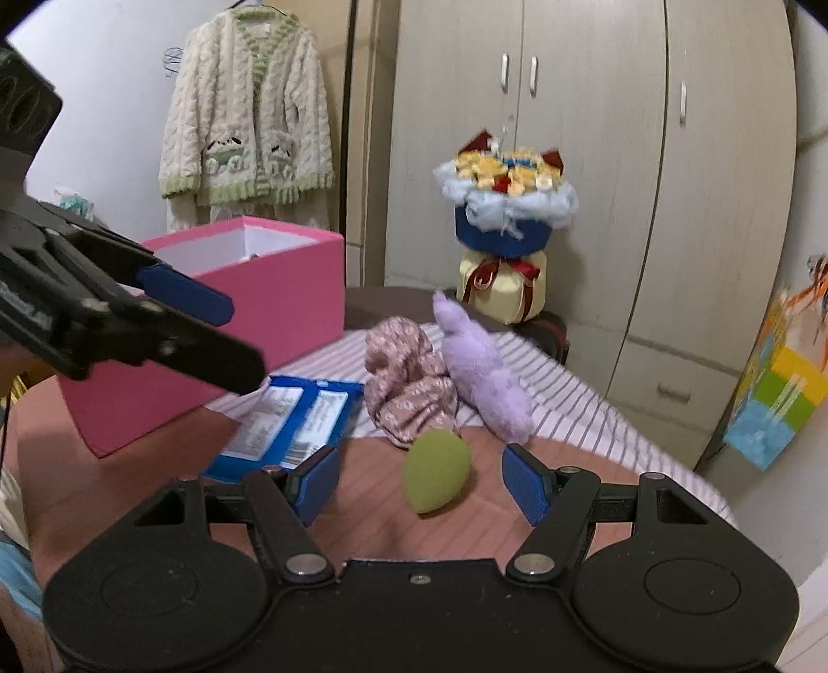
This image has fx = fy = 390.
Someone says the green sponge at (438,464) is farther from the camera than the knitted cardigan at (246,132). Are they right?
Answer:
No
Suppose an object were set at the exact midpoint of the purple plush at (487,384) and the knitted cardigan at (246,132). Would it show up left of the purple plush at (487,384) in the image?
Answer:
Yes
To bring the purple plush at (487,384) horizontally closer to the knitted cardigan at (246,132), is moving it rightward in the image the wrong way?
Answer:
Yes
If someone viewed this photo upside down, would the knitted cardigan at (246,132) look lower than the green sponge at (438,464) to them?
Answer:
Yes
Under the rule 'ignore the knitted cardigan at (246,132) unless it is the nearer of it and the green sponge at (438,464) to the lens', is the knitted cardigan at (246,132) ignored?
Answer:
Yes
